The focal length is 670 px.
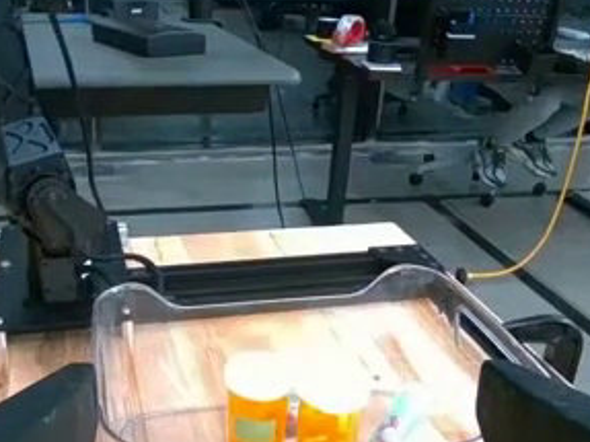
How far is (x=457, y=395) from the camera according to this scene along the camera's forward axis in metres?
0.520

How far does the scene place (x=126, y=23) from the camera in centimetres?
101.8

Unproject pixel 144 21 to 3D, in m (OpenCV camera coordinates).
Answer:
(-0.235, -0.309, 1.044)

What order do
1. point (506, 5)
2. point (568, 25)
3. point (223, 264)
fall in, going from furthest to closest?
1. point (568, 25)
2. point (506, 5)
3. point (223, 264)

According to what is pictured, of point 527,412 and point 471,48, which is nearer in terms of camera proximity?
point 527,412

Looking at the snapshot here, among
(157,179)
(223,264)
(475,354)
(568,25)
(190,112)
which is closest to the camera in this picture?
(475,354)

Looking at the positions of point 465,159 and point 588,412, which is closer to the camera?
point 588,412

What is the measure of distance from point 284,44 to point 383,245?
111.91 inches

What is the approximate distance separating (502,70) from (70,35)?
1584 mm

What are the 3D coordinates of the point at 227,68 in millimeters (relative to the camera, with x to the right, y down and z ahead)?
(-98, -214, 958)

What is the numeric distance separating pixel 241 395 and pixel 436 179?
313.8 centimetres

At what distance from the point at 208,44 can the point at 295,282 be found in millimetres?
582

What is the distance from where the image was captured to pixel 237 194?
3.043m

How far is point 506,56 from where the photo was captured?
2.260m

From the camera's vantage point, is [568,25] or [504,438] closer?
[504,438]

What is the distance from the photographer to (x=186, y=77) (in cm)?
91.1

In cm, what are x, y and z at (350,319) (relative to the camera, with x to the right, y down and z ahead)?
(4.9, 9.0, 61.1)

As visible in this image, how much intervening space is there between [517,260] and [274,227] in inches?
37.95

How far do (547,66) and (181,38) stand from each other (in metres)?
1.614

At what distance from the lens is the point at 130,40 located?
981 mm

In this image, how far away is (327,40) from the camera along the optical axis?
8.491ft

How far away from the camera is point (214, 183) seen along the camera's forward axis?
3.150 meters

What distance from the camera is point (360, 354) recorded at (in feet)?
1.835
